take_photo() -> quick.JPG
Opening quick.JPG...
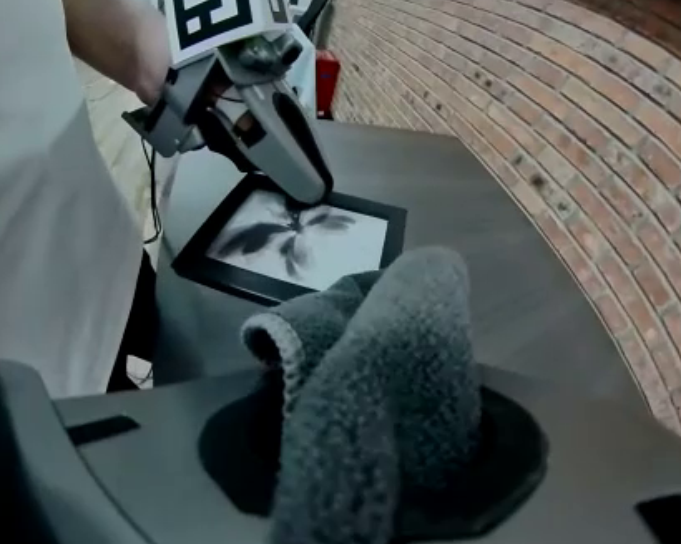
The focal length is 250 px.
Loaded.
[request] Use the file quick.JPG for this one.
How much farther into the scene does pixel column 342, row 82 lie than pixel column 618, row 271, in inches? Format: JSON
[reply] {"estimate_in": 50.3}
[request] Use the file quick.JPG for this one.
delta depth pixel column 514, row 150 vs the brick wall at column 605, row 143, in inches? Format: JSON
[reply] {"estimate_in": 9.2}
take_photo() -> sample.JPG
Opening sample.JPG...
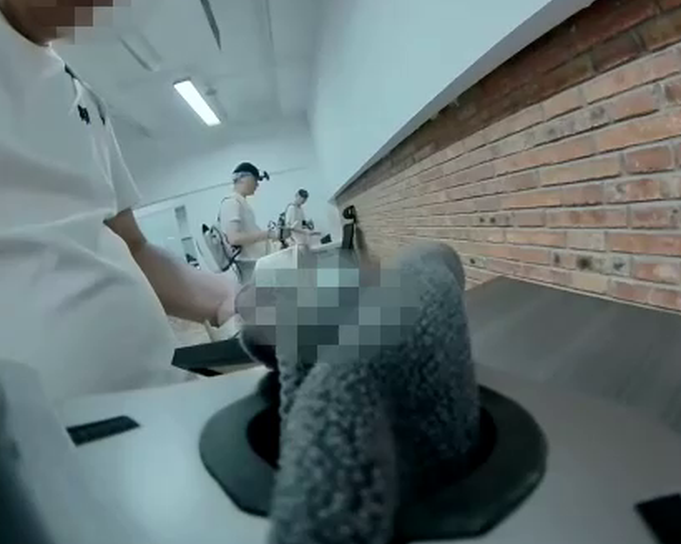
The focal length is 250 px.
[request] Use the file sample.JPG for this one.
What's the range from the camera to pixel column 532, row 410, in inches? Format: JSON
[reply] {"estimate_in": 12.0}
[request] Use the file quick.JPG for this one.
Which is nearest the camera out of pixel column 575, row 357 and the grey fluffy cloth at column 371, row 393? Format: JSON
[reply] {"estimate": "grey fluffy cloth at column 371, row 393"}
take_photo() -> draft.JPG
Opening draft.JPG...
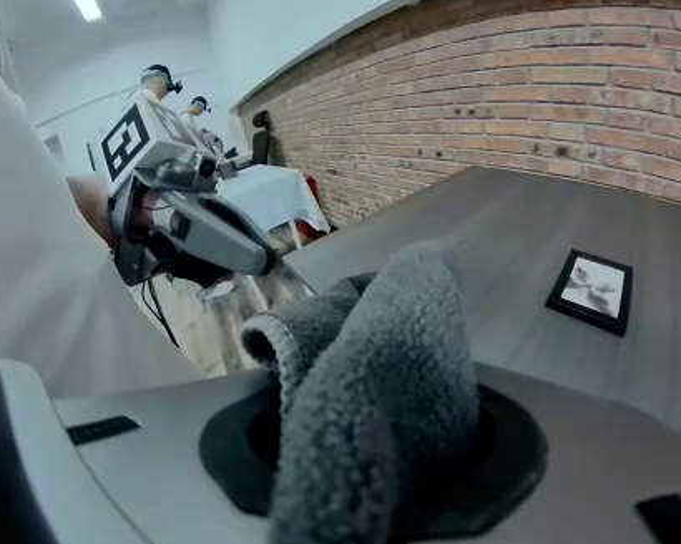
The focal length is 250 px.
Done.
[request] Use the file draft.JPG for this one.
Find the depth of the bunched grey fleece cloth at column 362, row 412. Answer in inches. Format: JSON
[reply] {"estimate_in": 2.4}
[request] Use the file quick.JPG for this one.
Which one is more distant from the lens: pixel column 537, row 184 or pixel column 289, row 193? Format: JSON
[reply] {"estimate": "pixel column 537, row 184"}
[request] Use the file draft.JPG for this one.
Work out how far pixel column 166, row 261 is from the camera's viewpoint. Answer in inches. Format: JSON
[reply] {"estimate_in": 8.8}
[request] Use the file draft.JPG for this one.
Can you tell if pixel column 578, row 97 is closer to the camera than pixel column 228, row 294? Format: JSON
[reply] {"estimate": true}
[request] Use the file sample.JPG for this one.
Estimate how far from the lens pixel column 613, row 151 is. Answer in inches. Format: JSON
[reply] {"estimate_in": 12.0}
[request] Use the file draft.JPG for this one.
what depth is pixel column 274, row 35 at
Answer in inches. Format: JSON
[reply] {"estimate_in": 52.8}
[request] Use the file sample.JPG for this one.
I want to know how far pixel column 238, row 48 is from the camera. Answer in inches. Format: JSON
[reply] {"estimate_in": 82.0}
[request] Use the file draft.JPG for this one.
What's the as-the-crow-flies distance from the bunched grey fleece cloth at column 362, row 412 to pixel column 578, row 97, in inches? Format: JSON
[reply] {"estimate_in": 36.3}
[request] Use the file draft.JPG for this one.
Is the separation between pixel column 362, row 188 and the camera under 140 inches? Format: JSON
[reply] {"estimate": true}
